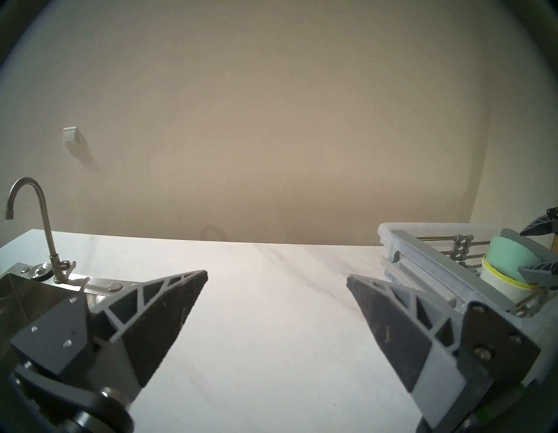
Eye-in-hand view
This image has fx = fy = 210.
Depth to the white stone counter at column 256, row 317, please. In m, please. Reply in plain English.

Looking through the camera, the white stone counter at column 256, row 317 is about 0.453 meters away.

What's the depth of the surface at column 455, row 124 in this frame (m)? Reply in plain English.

Looking through the camera, the surface at column 455, row 124 is about 0.976 meters away.

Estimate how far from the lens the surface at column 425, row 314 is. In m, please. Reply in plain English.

The surface at column 425, row 314 appears at a camera distance of 0.067 meters.

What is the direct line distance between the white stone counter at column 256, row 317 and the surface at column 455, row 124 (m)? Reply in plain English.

In the real scene, the white stone counter at column 256, row 317 and the surface at column 455, row 124 are separated by 1.333 meters, point to point.

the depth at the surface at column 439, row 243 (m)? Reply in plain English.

The surface at column 439, row 243 lies at roughly 0.376 meters from the camera.

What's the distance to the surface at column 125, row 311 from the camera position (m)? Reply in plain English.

The distance between the lens and the surface at column 125, row 311 is 0.069 meters.

